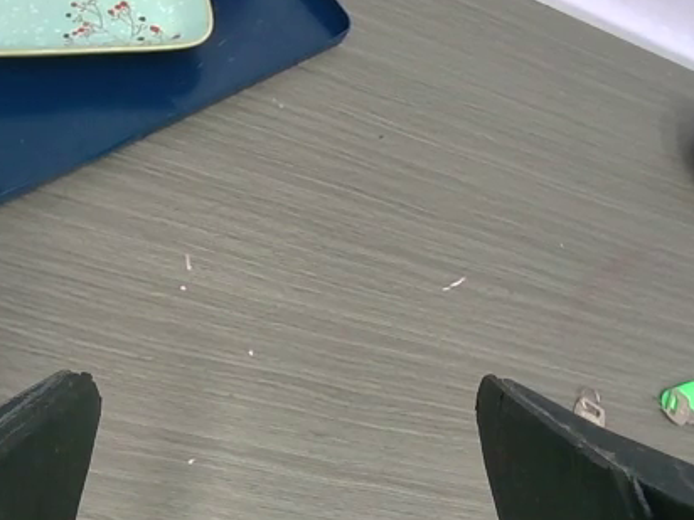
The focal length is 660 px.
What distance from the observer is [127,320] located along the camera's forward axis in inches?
14.31

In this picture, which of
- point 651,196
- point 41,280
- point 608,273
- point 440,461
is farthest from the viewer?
point 651,196

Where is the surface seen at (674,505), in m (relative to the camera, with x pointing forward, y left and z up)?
(0.076, -0.037, -0.028)

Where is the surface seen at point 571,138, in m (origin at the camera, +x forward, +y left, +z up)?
(0.581, -0.189, 0.102)

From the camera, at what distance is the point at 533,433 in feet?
0.381

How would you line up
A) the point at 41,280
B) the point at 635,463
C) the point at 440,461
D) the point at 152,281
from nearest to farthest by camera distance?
1. the point at 635,463
2. the point at 41,280
3. the point at 152,281
4. the point at 440,461

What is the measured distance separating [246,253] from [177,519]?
163 mm

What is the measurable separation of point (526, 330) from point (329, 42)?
0.838 ft

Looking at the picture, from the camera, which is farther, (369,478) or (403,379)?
(403,379)

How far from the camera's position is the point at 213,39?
0.468m

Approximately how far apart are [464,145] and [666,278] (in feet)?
0.655

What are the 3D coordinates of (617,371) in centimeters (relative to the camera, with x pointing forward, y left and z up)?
(49.0, -19.6, -8.2)

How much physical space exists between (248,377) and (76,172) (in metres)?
0.160

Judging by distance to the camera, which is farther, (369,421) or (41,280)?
(369,421)

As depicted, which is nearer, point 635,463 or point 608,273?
point 635,463

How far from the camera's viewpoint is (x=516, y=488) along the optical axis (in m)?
0.124

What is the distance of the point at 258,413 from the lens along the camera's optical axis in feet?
1.218

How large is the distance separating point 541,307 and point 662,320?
0.115m

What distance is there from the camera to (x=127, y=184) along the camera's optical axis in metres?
0.398

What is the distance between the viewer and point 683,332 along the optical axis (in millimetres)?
534

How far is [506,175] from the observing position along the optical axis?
1.741 ft

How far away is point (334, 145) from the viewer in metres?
0.475

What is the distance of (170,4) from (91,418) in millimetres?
375
